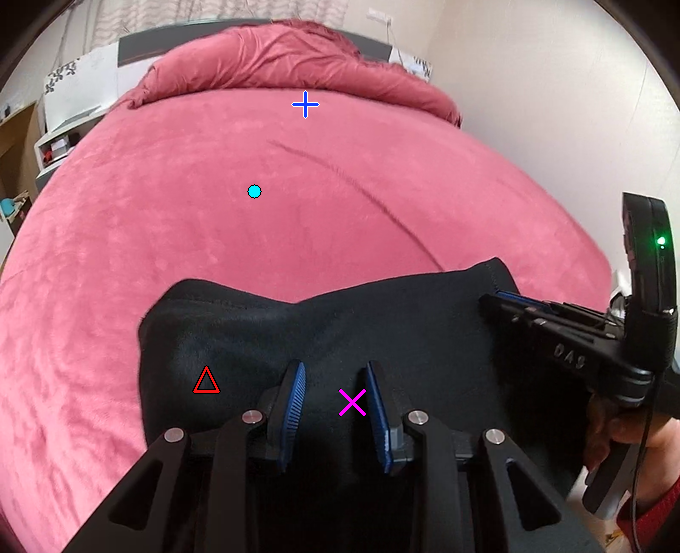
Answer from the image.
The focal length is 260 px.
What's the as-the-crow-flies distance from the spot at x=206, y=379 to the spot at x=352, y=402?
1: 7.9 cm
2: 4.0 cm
1: 7.9 cm
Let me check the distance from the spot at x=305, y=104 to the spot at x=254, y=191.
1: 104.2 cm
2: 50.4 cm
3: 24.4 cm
2: 50.4 cm
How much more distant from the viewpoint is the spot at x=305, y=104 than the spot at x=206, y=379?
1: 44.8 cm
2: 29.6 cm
1: 44.8 cm
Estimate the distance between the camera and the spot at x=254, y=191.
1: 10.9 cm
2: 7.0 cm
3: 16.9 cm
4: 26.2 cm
4: 26.2 cm
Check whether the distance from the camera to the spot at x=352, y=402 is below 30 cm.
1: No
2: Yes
2: Yes
